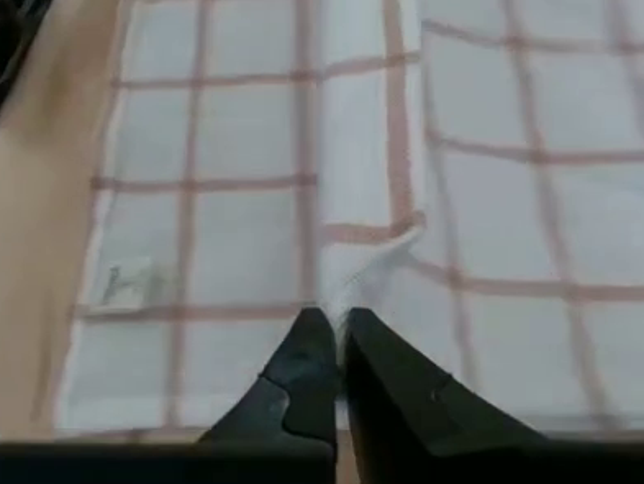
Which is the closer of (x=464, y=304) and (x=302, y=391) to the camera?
(x=302, y=391)

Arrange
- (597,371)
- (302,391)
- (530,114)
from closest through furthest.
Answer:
(302,391) < (597,371) < (530,114)

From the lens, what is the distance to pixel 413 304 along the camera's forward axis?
0.726 feet

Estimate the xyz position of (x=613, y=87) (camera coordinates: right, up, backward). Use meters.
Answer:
(0.143, 0.076, -0.270)

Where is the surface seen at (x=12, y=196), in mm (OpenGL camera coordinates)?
(-160, 24, -264)

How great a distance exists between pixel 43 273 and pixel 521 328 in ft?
0.71

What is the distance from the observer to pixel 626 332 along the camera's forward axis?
22.0 centimetres

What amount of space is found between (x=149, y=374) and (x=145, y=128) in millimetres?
130

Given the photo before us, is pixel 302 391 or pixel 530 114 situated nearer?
pixel 302 391

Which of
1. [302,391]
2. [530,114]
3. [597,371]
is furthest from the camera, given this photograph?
[530,114]

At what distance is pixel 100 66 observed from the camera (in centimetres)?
29.7

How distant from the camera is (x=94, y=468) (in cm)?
3.3

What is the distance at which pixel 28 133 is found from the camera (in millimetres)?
280

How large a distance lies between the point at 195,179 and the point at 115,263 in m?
0.06

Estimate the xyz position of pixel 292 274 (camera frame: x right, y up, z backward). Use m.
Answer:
(-0.013, -0.015, -0.238)

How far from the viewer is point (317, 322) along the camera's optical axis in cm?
9.7

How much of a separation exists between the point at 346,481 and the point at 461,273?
0.10 meters

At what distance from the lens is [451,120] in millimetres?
264

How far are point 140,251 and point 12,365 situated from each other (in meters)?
0.07

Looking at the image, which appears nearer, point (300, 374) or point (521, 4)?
point (300, 374)

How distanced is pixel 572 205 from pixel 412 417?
208 millimetres

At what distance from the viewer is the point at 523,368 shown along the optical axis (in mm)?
214

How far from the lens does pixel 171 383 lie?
0.22 meters
